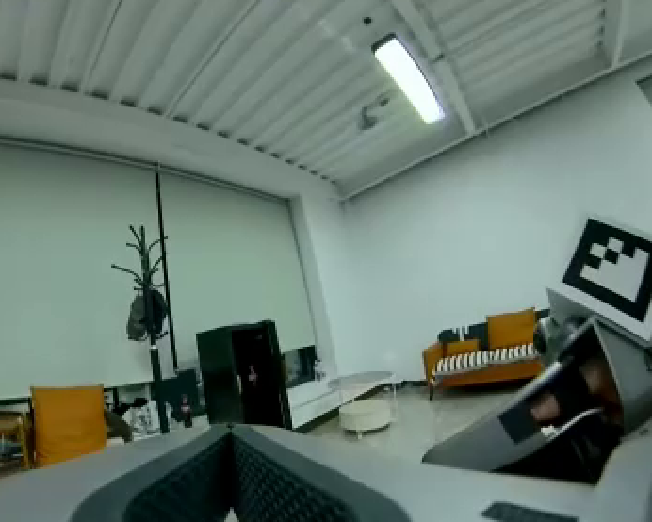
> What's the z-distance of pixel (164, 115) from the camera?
I'd say 2019 mm.
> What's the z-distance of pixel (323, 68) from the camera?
I'd say 2177 mm.
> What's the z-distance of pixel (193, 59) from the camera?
I'd say 1702 mm.
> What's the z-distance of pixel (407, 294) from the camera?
I'd say 3761 mm.
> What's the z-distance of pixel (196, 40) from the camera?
I'd say 1577 mm.
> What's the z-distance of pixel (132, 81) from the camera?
I'd say 1633 mm.
